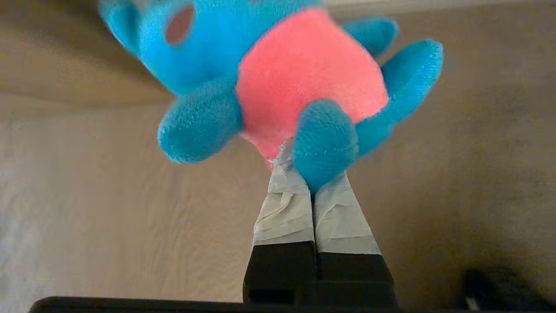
camera range to the blue plush toy at (299,73) (cm): 12.7
viewer distance to the surface at (496,25) (cm): 52.3
direct distance the surface at (496,25)–the blue plush toy at (299,73) (cm): 60.0
the surface at (252,45) observed depth (cm): 13.4
the surface at (517,140) z-depth (cm): 53.6
